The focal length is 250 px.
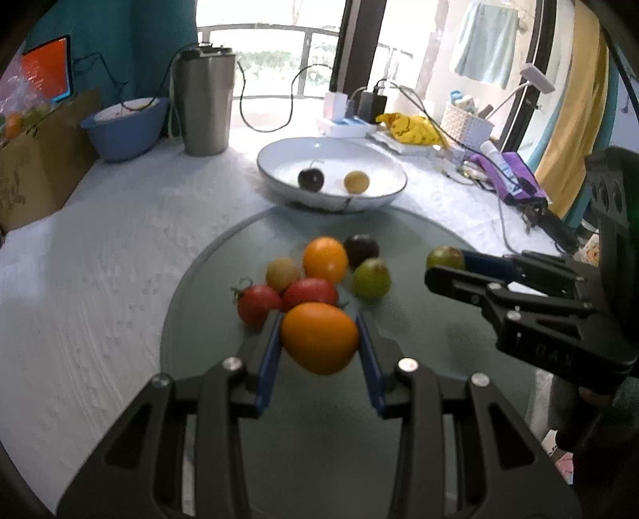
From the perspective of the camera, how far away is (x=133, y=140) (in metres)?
0.258

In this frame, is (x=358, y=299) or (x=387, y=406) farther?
(x=358, y=299)

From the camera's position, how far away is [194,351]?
0.130m

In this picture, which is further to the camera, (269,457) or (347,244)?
(347,244)

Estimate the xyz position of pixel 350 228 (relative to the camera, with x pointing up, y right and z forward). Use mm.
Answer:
(28, 32, 233)

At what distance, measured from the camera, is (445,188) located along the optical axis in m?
0.339

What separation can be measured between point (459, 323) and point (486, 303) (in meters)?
0.083

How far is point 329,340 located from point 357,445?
0.073 metres

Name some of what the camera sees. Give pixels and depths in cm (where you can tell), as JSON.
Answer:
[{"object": "round glass board", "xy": [419, 339]}, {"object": "orange fruit", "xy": [320, 339], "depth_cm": 9.9}]

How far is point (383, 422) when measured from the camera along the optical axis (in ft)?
0.381

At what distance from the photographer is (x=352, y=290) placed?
0.180 m

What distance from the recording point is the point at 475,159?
39.8 cm

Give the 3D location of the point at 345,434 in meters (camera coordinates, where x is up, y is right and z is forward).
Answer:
(-0.099, 0.016, 0.110)

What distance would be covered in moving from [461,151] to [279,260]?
18.56 inches

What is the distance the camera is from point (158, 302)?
0.149 m

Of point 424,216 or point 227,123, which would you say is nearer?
point 424,216

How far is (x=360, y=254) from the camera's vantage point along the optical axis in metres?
0.187

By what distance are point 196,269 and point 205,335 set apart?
0.057 m
